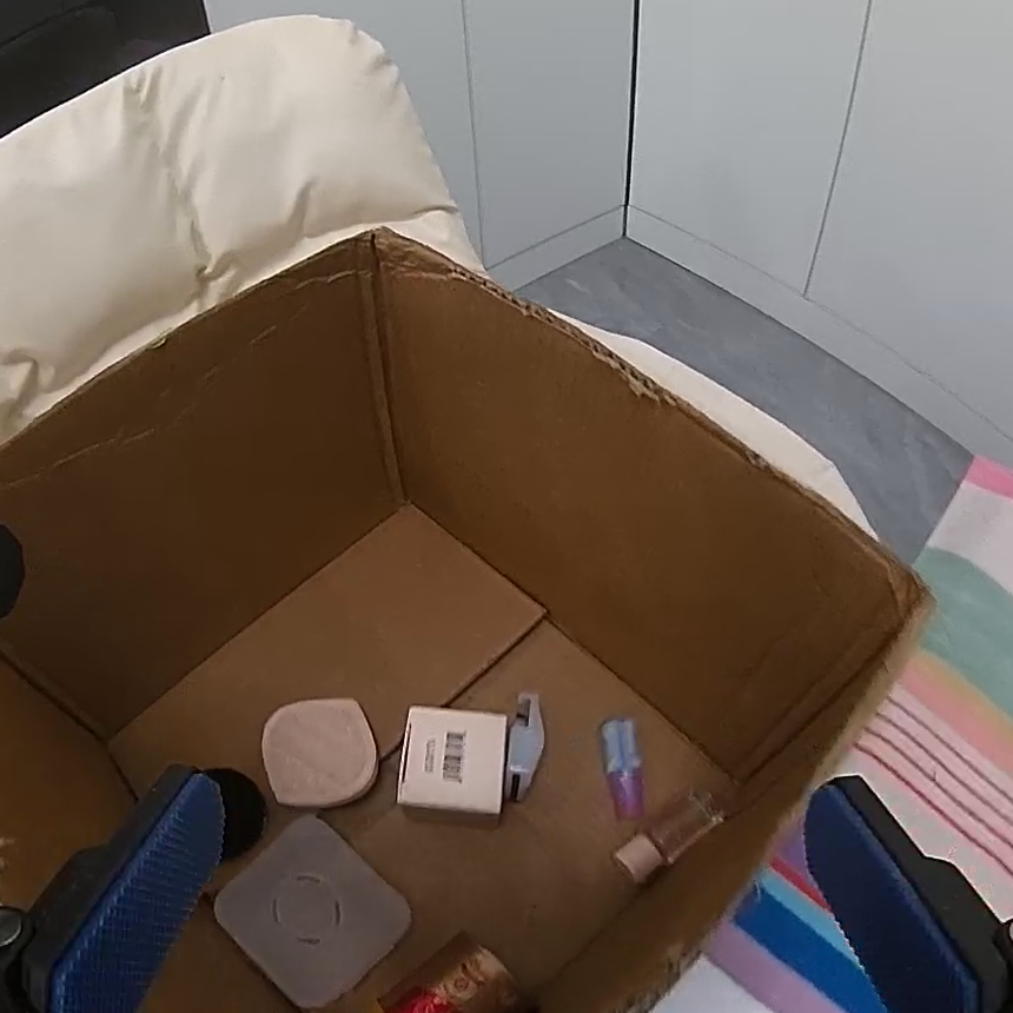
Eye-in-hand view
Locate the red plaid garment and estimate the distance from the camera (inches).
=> no red plaid garment in view
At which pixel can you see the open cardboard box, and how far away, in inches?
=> [564, 443], 12.6 inches
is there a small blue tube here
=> yes
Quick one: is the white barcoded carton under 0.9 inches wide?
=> no
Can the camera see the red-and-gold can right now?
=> yes
